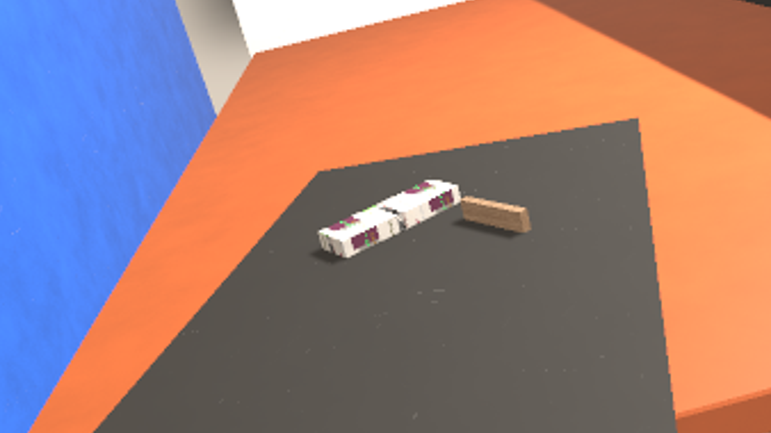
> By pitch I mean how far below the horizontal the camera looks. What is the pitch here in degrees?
About 20°.
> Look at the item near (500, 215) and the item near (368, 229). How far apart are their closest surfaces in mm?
About 37 millimeters.
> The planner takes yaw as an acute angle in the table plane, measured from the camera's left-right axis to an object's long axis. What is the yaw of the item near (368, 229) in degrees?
About 33°.
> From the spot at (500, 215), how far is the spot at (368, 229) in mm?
About 120 millimeters.
